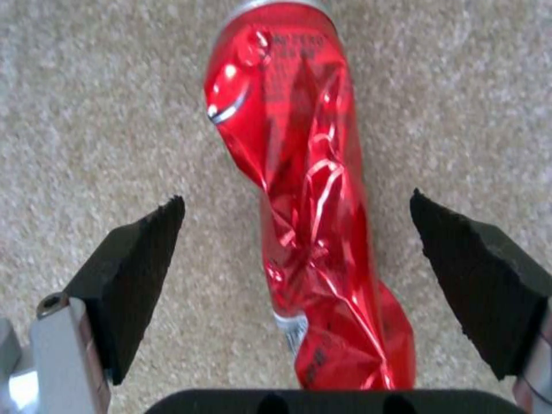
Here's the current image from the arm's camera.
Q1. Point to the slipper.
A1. I can't answer that: there isn't a slipper in the photo.

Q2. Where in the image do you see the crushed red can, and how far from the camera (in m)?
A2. (310, 230), 0.10 metres

